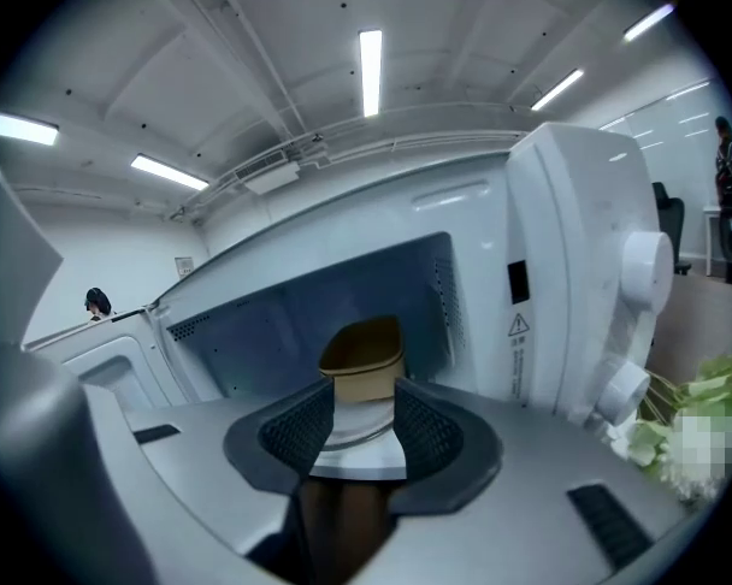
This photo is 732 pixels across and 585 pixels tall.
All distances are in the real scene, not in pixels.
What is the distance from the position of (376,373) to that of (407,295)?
199mm

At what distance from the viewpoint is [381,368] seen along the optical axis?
0.642 feet

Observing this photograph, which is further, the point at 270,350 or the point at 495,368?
the point at 270,350

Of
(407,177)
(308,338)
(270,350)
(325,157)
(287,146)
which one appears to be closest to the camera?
(407,177)

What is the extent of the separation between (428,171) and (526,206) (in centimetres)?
5.2

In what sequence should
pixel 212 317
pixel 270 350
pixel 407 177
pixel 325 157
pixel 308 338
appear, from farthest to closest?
pixel 325 157
pixel 308 338
pixel 270 350
pixel 212 317
pixel 407 177

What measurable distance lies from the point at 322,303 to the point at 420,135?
12.232 ft

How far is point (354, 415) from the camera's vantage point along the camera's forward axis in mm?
198

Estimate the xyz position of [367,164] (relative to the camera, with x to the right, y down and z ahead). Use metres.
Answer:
(0.032, -2.402, 2.992)

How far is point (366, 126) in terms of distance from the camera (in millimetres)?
2561

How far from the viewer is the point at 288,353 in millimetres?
364

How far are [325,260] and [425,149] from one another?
4.004 metres

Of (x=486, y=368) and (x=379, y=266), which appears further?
(x=379, y=266)

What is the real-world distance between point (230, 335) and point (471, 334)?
307 mm

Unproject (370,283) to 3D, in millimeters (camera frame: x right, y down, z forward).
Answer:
(9, -19, 372)

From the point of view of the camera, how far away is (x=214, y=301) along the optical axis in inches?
4.41

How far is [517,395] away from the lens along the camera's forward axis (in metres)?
0.093

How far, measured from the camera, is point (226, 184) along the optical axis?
101.25 inches

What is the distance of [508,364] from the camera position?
91mm

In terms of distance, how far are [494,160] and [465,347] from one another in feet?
0.366

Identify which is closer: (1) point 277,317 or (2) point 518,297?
(2) point 518,297

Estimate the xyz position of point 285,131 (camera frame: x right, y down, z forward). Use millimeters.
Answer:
(-1265, -2535, 2171)

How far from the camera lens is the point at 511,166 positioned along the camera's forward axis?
0.064 m
